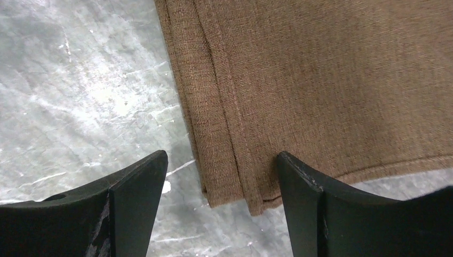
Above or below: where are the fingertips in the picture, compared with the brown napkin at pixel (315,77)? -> below
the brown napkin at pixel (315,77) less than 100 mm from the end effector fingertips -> yes
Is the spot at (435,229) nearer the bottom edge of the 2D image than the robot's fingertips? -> yes
